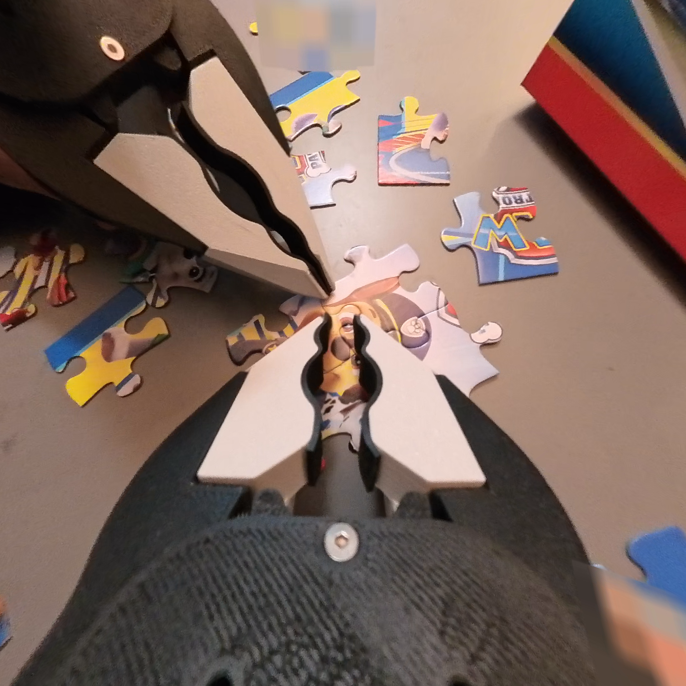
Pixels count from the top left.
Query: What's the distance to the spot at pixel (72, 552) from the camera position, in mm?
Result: 135
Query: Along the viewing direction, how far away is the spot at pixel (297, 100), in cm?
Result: 20.4
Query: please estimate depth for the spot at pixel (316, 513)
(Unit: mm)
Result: 133
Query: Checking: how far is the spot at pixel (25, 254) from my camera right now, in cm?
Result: 18.3
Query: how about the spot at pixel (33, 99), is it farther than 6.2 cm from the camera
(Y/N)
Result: Y
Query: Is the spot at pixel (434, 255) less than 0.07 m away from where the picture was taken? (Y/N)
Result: N
